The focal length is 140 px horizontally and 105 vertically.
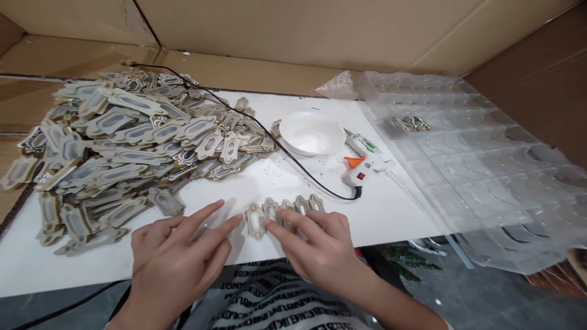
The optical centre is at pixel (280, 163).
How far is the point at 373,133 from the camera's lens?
336 mm

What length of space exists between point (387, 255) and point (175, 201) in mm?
1132

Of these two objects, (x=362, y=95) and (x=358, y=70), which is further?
(x=358, y=70)

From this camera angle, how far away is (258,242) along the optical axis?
0.194m

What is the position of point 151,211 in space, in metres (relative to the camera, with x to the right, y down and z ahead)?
(-0.176, 0.087, 0.197)

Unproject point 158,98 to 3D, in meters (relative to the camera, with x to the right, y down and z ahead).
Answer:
(-0.157, -0.111, 0.185)

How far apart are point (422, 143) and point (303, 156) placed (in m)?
0.267

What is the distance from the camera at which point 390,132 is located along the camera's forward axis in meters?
0.334

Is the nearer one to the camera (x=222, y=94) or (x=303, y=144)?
(x=303, y=144)

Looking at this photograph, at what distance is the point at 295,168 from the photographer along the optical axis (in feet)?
0.848

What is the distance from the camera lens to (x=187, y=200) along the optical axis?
0.206 meters

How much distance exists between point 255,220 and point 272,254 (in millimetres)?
60

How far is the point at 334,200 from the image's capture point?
0.242m

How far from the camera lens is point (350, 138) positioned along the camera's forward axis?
0.940 ft

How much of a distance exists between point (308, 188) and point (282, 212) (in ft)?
0.281

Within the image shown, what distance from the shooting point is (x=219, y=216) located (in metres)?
0.203

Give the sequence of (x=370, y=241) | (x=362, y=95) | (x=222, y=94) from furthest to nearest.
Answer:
(x=362, y=95), (x=222, y=94), (x=370, y=241)

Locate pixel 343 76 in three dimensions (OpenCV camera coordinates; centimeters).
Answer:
(15.6, -28.3, 35.2)

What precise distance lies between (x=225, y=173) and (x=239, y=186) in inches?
1.39

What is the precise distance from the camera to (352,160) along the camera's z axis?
27.1cm

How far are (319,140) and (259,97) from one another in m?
0.199

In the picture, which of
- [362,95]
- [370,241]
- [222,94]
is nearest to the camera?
[370,241]
